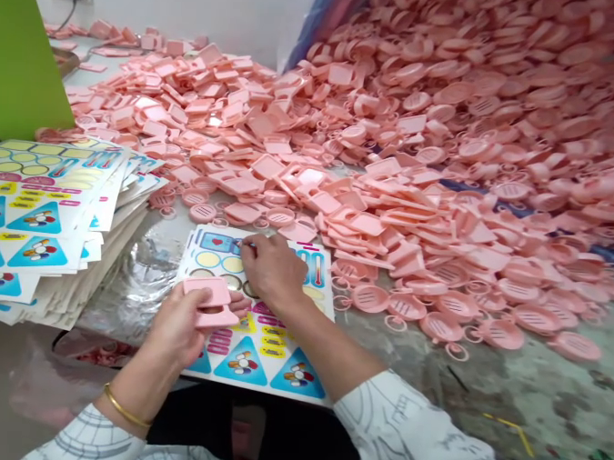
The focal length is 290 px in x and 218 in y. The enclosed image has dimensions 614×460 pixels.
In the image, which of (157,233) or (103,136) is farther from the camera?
(103,136)

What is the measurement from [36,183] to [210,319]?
32.4 cm

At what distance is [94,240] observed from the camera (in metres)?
0.264

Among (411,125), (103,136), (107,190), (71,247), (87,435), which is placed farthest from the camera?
(411,125)

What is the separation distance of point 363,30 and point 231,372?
923 mm

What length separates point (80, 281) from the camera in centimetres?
28.4

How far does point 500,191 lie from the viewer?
0.746 m

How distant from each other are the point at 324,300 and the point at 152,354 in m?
0.259

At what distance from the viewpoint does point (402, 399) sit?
300mm

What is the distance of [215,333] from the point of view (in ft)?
1.112

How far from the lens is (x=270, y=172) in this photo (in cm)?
55.7

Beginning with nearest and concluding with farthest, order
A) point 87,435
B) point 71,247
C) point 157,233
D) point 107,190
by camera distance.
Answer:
point 87,435 < point 71,247 < point 107,190 < point 157,233

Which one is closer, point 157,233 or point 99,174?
point 99,174

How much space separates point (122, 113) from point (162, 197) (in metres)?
0.320

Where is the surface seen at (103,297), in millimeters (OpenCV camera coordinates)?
(-255, 120, 317)

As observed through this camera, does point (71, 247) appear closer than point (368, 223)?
Yes

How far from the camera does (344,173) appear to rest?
2.412 feet

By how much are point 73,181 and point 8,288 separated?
200mm

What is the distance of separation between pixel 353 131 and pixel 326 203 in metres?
0.284

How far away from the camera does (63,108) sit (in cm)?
44.2

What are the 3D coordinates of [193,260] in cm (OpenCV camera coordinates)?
(-15.6, 5.9, 39.6)

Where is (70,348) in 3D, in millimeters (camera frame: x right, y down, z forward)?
(-596, 424, 603)

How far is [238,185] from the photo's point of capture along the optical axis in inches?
19.79
